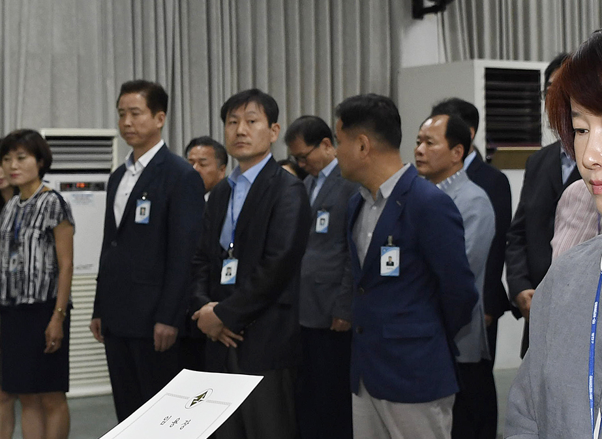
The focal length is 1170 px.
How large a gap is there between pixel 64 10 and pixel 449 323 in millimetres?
5303

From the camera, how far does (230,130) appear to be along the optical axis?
4.39 metres

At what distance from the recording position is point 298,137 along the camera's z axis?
17.8 ft

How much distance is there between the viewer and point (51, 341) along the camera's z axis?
15.7 ft

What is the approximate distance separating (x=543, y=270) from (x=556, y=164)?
41cm

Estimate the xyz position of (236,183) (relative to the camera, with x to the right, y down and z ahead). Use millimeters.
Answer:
(-238, -131, 4307)

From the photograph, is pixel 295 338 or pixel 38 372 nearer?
pixel 295 338

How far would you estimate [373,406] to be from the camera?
344 centimetres

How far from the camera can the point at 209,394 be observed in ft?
4.70

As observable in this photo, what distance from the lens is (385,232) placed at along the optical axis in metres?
3.49

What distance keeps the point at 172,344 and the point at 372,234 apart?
3.85 feet

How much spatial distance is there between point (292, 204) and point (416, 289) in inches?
27.0

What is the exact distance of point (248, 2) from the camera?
8754mm

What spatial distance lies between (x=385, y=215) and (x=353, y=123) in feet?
0.94

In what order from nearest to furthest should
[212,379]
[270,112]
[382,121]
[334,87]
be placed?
1. [212,379]
2. [382,121]
3. [270,112]
4. [334,87]

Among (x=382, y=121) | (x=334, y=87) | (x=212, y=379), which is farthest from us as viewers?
(x=334, y=87)

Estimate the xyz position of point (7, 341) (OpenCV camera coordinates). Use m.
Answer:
(-1.24, 0.51, 4.83)

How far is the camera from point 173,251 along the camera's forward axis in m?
4.44

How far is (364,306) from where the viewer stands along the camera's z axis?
349 cm

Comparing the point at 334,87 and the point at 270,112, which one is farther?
the point at 334,87

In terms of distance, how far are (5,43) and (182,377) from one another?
21.9 feet

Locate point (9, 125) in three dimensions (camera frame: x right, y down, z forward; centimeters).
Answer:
(-196, -64, 782)

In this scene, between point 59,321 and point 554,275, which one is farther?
point 59,321
